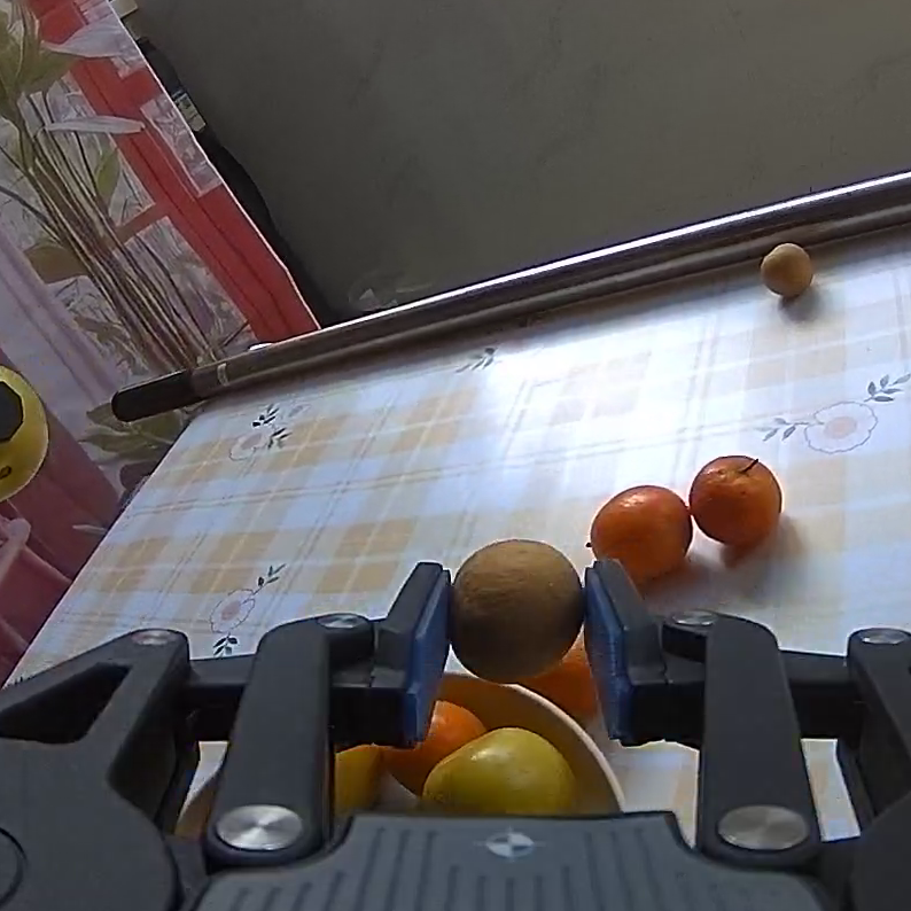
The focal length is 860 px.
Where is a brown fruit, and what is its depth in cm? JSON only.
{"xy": [516, 609], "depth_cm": 12.4}
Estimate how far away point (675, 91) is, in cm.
142.1
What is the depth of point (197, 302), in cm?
104.0
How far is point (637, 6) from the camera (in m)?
1.342
